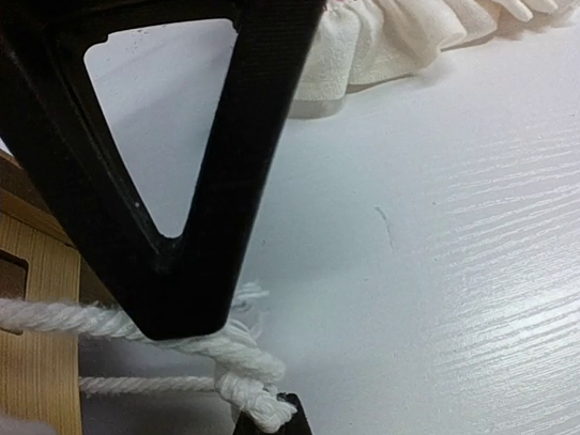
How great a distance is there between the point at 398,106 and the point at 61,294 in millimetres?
142

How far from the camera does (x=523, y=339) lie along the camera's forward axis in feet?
0.311

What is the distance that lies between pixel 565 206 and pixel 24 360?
6.77 inches

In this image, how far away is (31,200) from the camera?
0.082 m

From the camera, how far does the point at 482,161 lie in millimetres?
123

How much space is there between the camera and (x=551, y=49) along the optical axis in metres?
0.130

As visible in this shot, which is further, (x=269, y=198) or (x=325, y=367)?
(x=269, y=198)

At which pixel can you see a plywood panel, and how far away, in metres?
(9, 369), 0.063 metres

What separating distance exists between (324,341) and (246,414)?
4.5 cm

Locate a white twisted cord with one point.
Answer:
(41, 317)

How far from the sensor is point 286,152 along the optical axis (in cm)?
15.6

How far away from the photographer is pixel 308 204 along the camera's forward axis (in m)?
0.142

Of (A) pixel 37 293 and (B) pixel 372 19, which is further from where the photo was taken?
(B) pixel 372 19

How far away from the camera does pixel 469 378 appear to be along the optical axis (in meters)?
0.096

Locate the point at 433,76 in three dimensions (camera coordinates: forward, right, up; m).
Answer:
(0.146, 0.064, 0.063)

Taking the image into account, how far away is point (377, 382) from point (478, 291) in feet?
0.144

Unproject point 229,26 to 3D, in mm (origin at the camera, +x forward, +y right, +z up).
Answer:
(217, -39, 127)

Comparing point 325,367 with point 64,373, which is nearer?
point 64,373

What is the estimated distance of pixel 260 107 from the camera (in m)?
0.047
